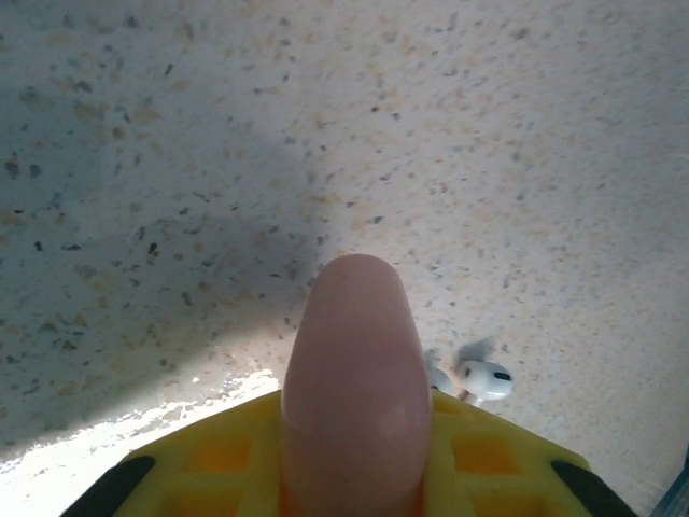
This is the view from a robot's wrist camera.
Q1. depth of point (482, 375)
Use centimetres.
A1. The camera is 16.5 centimetres from point (482, 375).

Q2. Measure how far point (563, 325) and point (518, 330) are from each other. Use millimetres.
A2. They're about 45 millimetres apart.

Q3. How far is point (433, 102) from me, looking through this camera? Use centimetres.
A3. 13.3 centimetres.

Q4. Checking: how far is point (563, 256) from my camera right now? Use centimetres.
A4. The depth is 20.6 centimetres.

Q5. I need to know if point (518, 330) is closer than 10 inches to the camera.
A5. Yes

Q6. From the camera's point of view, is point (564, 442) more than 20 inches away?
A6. No

